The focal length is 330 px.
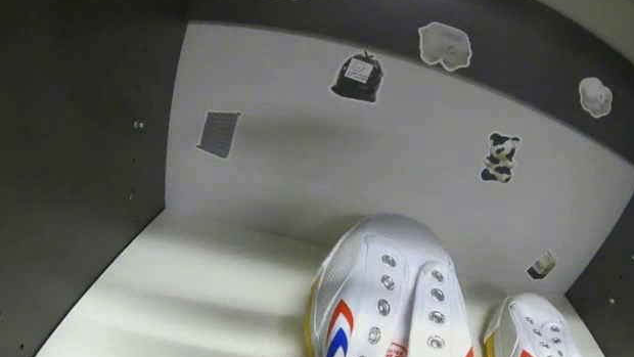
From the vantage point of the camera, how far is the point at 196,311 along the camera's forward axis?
0.20 meters

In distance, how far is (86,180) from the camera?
17.2 cm

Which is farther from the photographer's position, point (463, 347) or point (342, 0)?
point (342, 0)

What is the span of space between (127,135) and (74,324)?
0.16 meters

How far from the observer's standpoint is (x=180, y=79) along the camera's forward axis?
0.26 m

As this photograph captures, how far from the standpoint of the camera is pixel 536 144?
0.828 feet

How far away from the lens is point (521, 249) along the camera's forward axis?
0.998 ft

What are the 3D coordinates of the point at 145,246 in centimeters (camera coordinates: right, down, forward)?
(-15.3, 6.2, 25.6)

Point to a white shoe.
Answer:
(389,326)

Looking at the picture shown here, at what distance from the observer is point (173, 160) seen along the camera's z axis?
0.969 feet

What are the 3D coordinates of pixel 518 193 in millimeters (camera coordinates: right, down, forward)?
(197, 10, 277)

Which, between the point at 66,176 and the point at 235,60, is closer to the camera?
the point at 66,176

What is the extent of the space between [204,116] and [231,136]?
3.3cm

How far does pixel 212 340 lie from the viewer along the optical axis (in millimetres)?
184

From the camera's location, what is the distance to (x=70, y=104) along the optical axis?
0.452 ft

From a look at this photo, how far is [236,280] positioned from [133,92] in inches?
7.33

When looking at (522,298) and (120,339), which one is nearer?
(120,339)

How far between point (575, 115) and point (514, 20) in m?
0.11
